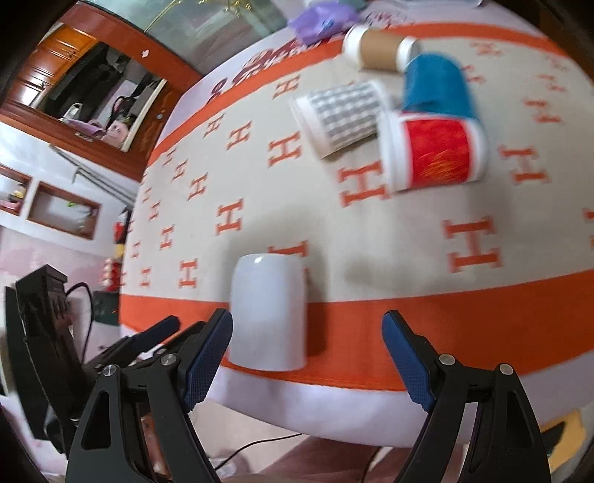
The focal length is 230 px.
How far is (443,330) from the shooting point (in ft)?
0.50

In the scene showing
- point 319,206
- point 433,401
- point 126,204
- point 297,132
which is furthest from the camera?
point 126,204

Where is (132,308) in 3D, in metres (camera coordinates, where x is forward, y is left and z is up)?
(0.415, 0.416, -0.127)

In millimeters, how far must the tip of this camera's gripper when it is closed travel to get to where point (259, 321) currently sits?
60

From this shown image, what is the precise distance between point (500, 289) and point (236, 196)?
32.2 centimetres

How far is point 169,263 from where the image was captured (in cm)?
35.2

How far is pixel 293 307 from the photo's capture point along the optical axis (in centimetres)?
18.2

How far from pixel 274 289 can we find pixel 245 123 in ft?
1.01

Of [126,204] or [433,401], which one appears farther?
[126,204]

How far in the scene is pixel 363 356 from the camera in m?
0.18

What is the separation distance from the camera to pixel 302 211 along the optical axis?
0.24 metres

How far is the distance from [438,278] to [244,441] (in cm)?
147.2

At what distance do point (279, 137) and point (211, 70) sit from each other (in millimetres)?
696

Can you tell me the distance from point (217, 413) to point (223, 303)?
4.511 ft

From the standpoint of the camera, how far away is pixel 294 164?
0.26 meters

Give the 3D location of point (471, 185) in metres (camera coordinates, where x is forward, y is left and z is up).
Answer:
(0.161, -0.150, 0.064)

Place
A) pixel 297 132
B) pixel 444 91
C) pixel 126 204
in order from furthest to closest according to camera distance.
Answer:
1. pixel 126 204
2. pixel 297 132
3. pixel 444 91

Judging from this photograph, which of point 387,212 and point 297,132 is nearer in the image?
point 387,212

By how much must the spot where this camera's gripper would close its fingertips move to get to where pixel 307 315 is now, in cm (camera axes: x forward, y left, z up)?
(8.3, 0.1, -2.1)

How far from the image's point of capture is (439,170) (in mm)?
139

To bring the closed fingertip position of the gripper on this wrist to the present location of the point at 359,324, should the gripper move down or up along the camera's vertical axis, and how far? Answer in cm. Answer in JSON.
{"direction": "down", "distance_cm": 2.3}

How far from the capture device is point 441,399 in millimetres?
55

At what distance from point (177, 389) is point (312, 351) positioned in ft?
0.51

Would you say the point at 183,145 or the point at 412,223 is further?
the point at 183,145

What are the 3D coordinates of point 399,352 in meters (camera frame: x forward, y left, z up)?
(0.094, -0.043, -0.045)

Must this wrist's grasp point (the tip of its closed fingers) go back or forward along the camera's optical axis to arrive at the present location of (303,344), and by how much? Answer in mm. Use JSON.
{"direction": "forward", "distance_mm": 58}

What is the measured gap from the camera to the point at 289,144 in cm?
27.4
